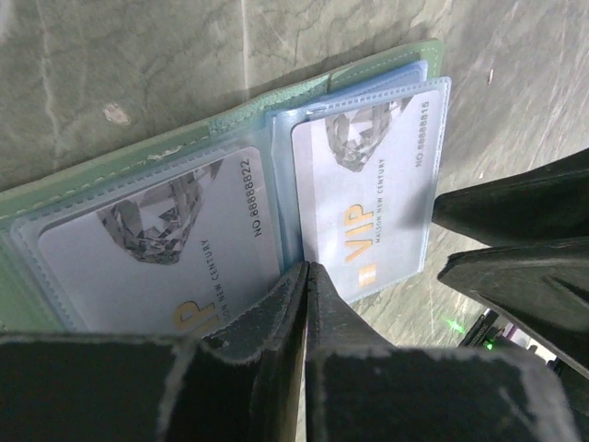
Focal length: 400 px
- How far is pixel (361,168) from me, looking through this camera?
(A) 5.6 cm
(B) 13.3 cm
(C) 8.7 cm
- B
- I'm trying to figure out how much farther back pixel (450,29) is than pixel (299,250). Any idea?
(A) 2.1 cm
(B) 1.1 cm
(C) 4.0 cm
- A
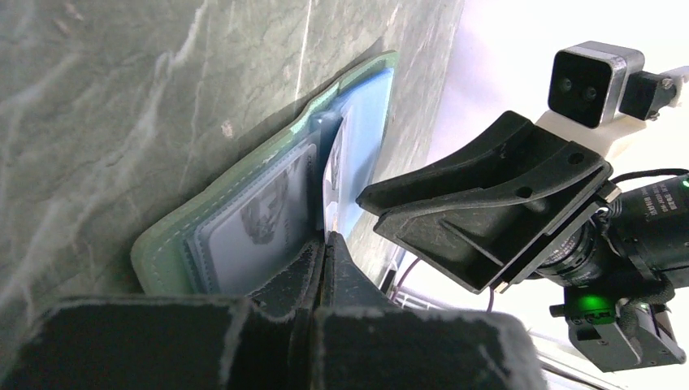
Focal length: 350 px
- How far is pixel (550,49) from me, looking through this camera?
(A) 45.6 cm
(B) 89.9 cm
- A
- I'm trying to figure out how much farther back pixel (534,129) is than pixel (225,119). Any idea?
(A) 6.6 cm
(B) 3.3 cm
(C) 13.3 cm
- C
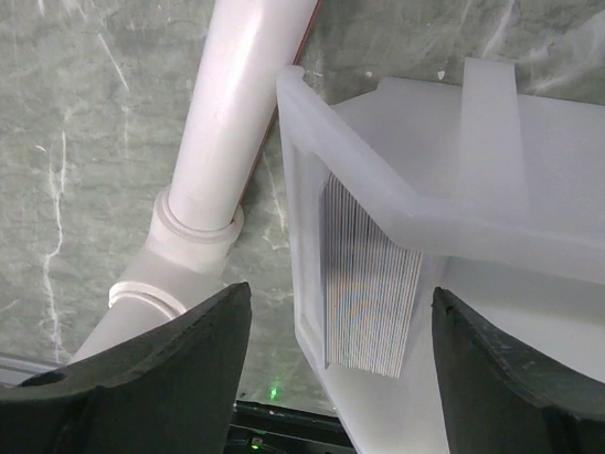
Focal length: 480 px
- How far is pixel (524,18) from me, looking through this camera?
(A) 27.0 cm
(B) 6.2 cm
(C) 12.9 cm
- C
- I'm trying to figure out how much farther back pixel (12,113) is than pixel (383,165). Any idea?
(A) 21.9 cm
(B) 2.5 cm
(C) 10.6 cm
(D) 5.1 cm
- C
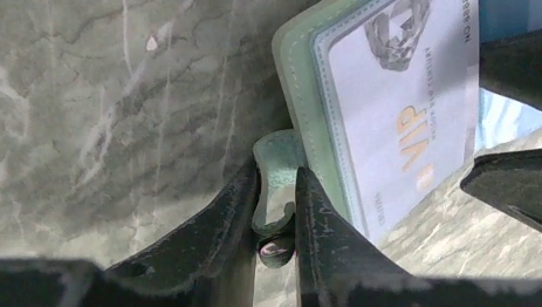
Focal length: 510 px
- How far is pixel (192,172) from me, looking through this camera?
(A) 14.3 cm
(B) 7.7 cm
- A
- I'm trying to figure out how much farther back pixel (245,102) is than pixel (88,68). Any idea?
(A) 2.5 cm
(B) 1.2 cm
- A
